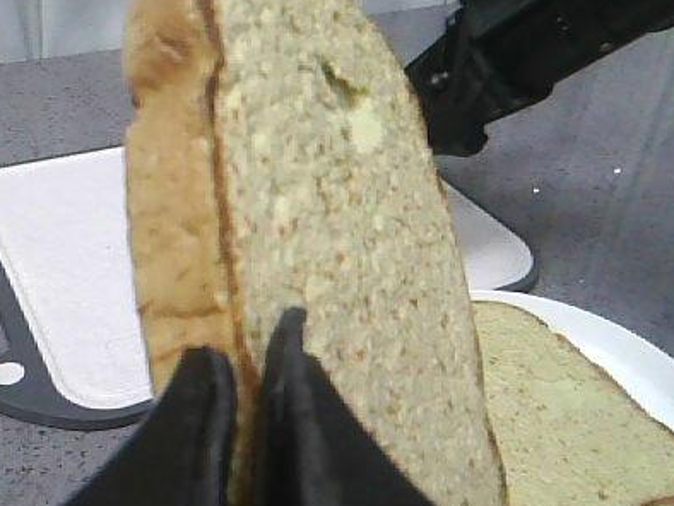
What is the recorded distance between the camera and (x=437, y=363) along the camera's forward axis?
0.178 metres

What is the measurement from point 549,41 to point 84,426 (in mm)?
281

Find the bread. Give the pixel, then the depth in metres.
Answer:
(300, 226), 0.139 metres

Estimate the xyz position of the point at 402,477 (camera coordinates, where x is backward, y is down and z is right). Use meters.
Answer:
(-0.088, 0.023, 0.007)

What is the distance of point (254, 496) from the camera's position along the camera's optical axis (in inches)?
4.36

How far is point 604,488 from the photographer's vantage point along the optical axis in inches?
14.34

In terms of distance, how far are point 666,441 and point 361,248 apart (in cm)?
28.4

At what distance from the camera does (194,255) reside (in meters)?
0.122

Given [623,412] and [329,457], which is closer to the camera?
[329,457]

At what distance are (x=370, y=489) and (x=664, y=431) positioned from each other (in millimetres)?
348

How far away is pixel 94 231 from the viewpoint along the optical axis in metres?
0.497

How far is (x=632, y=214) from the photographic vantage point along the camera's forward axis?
0.599m

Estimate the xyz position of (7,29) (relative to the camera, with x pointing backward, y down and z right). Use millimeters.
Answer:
(-679, -188, -276)

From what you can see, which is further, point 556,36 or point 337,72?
point 556,36

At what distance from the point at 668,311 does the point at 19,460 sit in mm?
366

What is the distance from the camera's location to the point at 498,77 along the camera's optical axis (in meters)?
0.419

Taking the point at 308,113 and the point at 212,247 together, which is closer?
the point at 212,247

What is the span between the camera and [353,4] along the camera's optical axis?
180 millimetres
